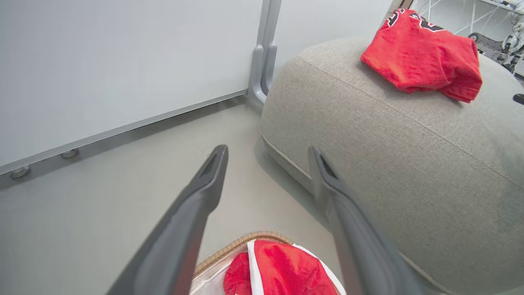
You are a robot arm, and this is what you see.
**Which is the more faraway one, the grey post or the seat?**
the grey post

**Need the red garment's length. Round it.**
approx. 18 cm

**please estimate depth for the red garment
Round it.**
approx. 29 cm

